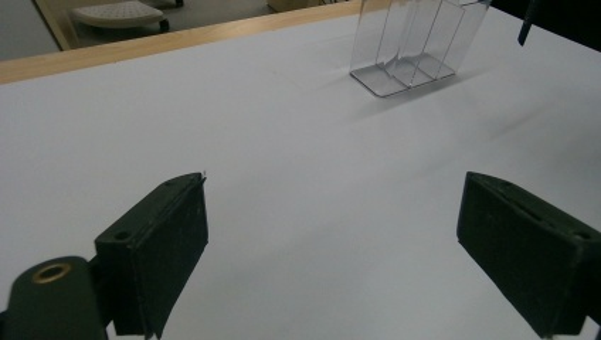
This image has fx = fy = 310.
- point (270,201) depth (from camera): 23.0 cm
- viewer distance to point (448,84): 35.6 cm
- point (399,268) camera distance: 20.0 cm
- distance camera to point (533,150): 28.5 cm
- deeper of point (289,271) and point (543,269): Point (289,271)
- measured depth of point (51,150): 25.2 cm
